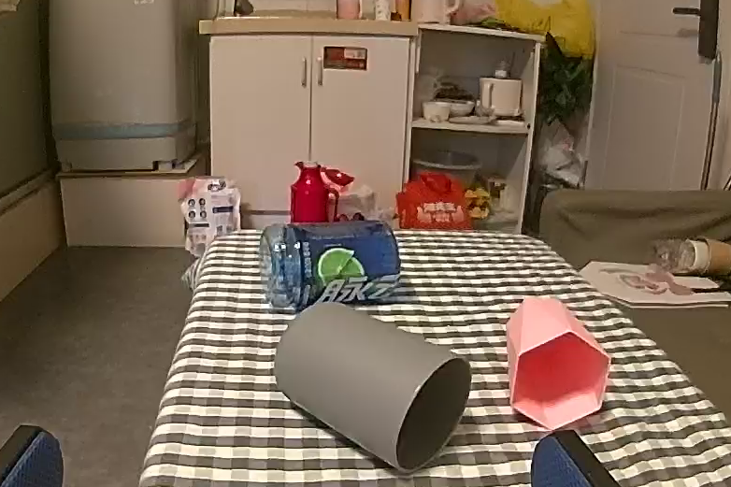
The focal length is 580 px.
With the camera unmoved, the horizontal direction the pink hexagonal cup at (557, 365) must move in to be centred is left.
Horizontally in the image, the grey round cup at (391, 391) is, relative to the pink hexagonal cup at (557, 365), to the left.
